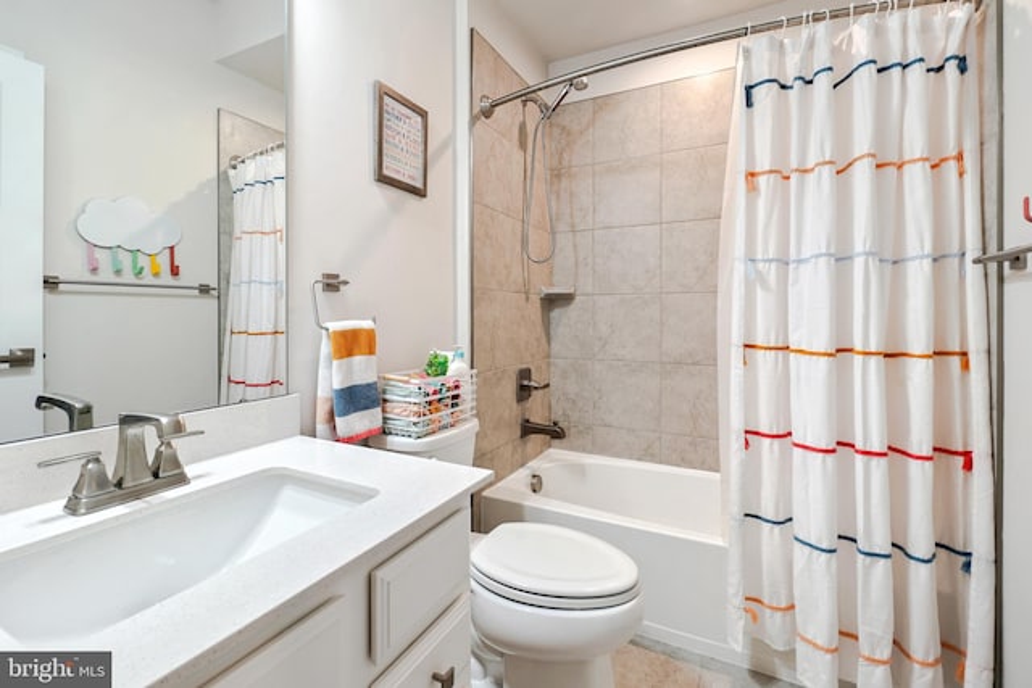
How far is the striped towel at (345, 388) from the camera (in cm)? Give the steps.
Opposite edges: (351, 320), (351, 443)
True span ≈ 32.2 cm
Span in pixels = 443 − 320 = 123 px
Focal length ≈ 460 px
Depth = focal length × true span / span in pixels = 460 × 32.2 / 123 = 120.4 cm
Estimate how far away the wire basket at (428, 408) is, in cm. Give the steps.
Opposite edges: (381, 404), (476, 404)
True span ≈ 27.2 cm
Span in pixels = 476 − 381 = 95 px
Depth = focal length × true span / span in pixels = 460 × 27.2 / 95 = 131.7 cm
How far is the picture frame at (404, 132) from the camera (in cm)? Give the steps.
Opposite edges: (377, 82), (425, 197)
True span ≈ 41.0 cm
Span in pixels = √((425 − 377)² + (197 − 82)²) = 125 px
Depth = focal length × true span / span in pixels = 460 × 41.0 / 125 = 150.9 cm
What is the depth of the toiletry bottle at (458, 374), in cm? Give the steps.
Opposite edges: (461, 347), (461, 401)
True span ≈ 17.4 cm
Span in pixels = 401 − 347 = 54 px
Depth = focal length × true span / span in pixels = 460 × 17.4 / 54 = 148.2 cm
